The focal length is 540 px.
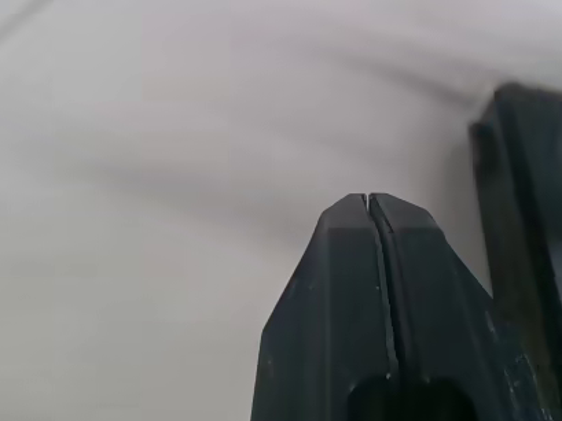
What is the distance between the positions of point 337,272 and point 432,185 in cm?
14.2

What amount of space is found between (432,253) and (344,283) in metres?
0.013

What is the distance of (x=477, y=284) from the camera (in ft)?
0.219

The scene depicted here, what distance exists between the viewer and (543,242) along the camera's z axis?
16.5 cm

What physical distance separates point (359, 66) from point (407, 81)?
2.3cm

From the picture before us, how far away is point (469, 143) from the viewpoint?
0.218m

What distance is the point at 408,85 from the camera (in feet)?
0.775

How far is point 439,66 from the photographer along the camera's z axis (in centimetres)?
25.0

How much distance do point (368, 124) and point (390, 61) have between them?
0.162 feet

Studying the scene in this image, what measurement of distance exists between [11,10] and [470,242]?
0.215 m

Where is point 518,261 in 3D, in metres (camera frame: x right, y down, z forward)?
(0.074, 0.016, 0.166)

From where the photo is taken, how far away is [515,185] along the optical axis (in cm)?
18.2

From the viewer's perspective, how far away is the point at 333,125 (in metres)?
0.212

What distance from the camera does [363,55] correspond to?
0.246m

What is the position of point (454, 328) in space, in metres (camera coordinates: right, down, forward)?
(0.019, 0.013, 0.060)

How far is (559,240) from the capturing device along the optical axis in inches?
6.53

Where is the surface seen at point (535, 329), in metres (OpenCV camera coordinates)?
(0.072, 0.034, 0.151)
